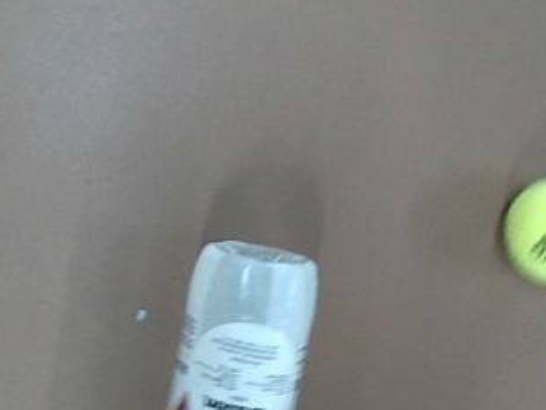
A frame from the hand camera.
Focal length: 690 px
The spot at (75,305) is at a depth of 0.432 metres.
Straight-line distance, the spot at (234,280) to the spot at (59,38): 0.177 metres.
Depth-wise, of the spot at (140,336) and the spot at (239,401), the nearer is the spot at (239,401).
